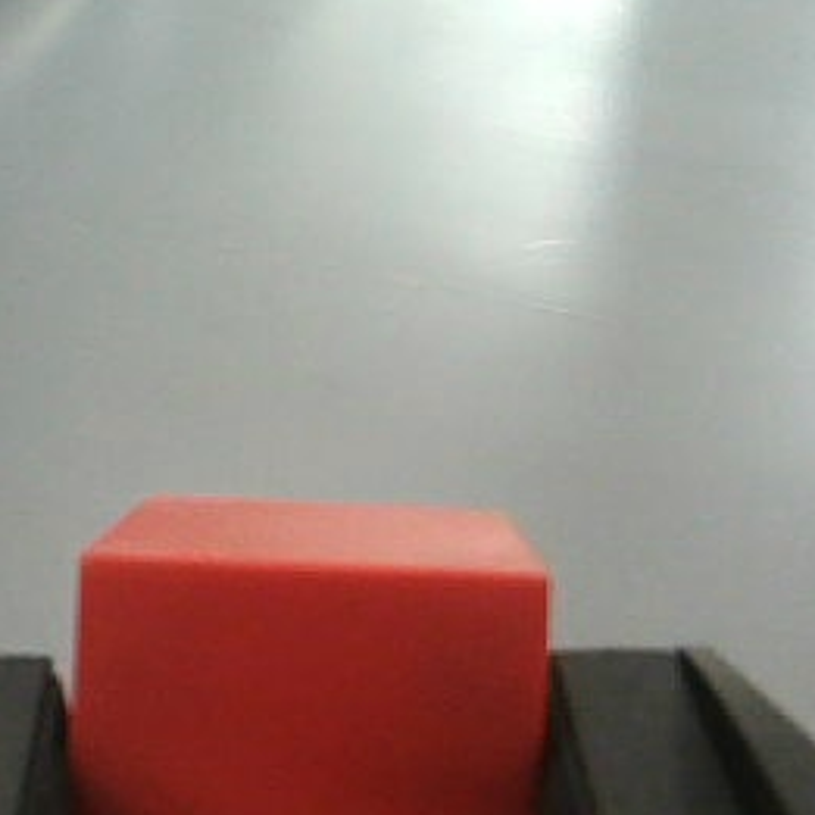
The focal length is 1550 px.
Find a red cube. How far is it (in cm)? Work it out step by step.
Position in the image: (310, 710)
Edges: (74, 757), (539, 780)
Size in the image = sqrt((539 - 74)^2 + (780 - 757)^2) = 466 px
Actual size ≈ 3.2 cm
Depth = focal length * actual size / size in the image = 1550 * 3.2 / 466 = 10.6 cm
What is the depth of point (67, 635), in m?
1.609
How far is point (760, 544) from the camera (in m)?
1.795
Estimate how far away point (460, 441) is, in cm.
193.2
